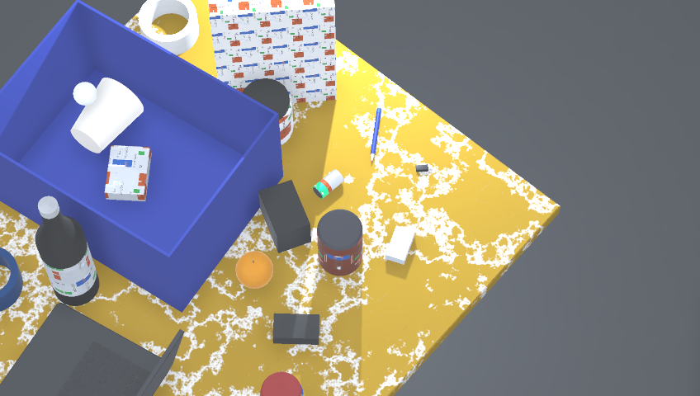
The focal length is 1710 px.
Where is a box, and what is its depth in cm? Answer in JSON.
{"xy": [128, 173], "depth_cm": 289.1}
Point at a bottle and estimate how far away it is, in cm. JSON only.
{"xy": [65, 255], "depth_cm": 264.6}
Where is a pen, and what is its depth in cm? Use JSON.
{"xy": [376, 133], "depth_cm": 295.0}
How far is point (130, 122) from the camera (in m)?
2.925
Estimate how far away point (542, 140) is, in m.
3.887
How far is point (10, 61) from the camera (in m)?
3.980
